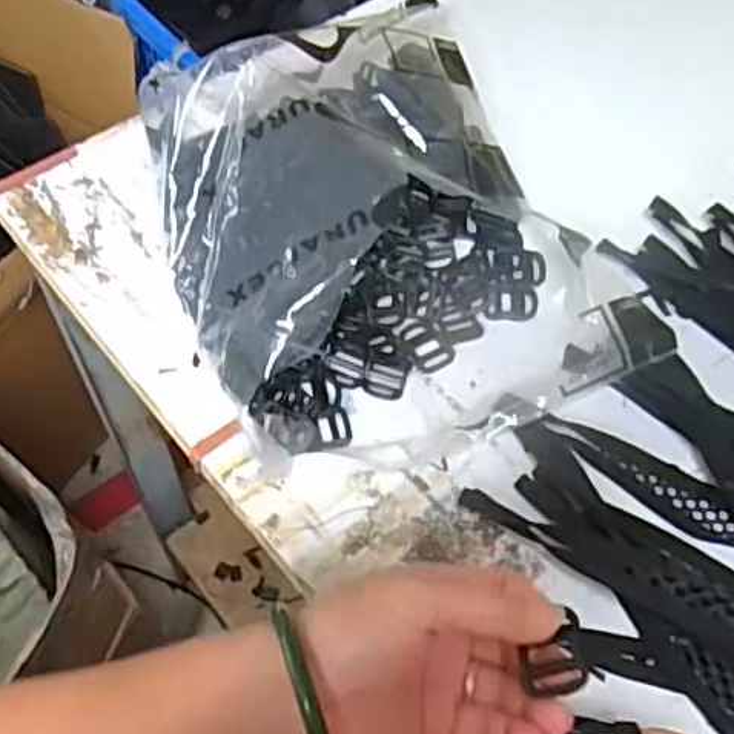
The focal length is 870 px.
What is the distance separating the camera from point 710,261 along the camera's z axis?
23.76 inches

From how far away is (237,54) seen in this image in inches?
21.70

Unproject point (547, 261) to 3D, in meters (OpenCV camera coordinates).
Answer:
(0.123, -0.072, 0.595)

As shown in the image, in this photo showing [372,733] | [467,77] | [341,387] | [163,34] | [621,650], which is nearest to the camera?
[372,733]

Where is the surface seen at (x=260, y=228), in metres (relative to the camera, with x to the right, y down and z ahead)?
(-0.071, -0.093, 0.583)

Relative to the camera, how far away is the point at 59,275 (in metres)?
0.578

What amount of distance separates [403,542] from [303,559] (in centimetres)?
5.7

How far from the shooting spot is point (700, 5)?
0.755 m

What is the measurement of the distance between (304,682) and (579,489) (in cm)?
23.5

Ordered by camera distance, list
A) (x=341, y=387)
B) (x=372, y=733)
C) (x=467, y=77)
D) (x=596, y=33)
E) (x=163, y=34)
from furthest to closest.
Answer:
(x=163, y=34) > (x=596, y=33) > (x=467, y=77) > (x=341, y=387) > (x=372, y=733)

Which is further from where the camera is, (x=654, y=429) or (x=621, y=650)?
(x=654, y=429)

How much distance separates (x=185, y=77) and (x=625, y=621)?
0.427 m

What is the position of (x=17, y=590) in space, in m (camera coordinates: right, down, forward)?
(-0.294, 0.188, 0.734)

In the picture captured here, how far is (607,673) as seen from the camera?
46.1 centimetres

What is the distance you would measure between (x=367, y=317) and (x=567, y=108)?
0.258 m

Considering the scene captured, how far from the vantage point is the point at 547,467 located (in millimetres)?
515

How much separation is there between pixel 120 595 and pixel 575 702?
513mm

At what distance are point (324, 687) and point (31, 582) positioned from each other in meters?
0.490

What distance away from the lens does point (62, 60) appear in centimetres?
106.1

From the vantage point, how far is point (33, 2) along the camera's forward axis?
39.64 inches

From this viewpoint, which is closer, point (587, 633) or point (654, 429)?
point (587, 633)

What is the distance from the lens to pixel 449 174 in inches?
23.59

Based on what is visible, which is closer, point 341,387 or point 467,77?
point 341,387
